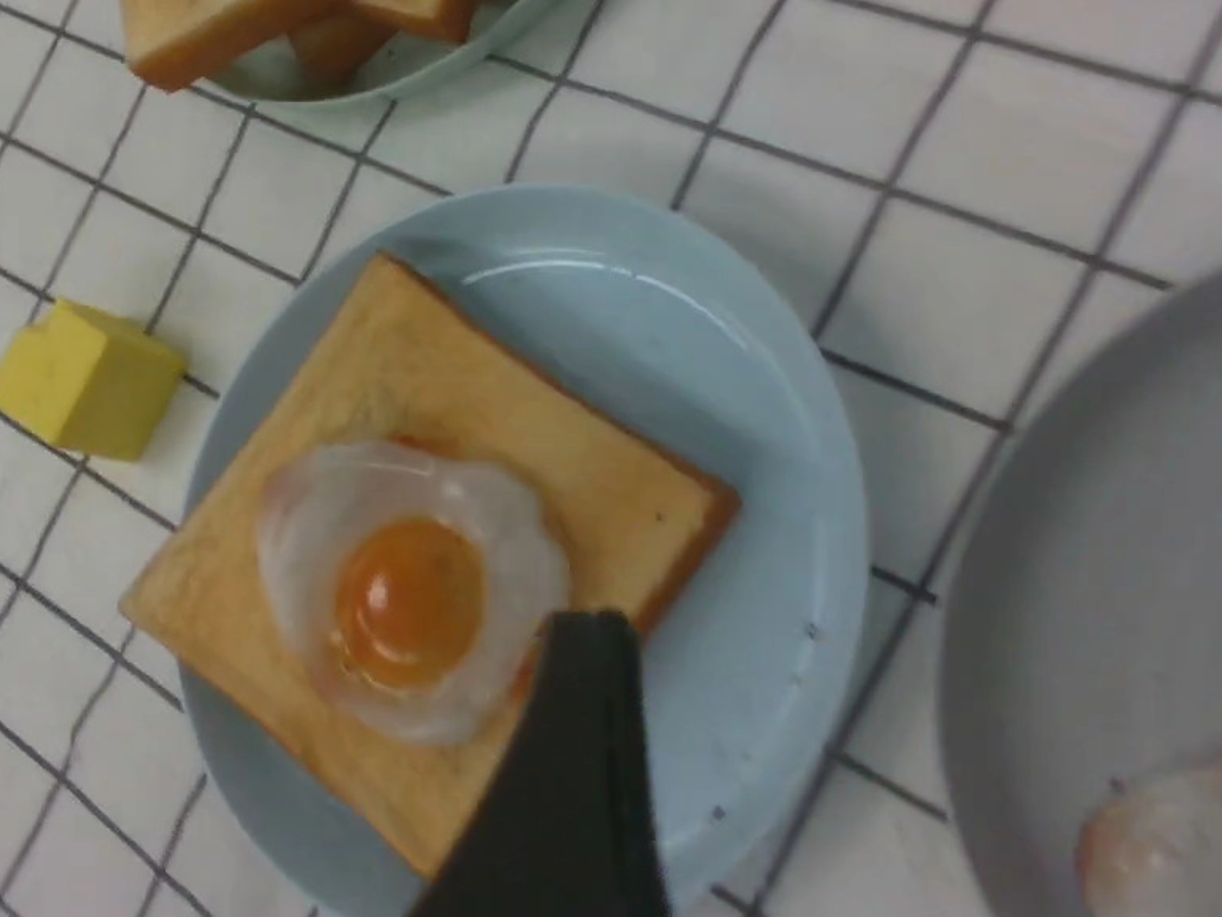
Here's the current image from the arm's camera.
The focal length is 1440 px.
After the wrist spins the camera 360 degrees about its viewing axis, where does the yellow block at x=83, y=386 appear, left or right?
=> left
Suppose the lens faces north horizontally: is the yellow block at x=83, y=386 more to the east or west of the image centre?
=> west
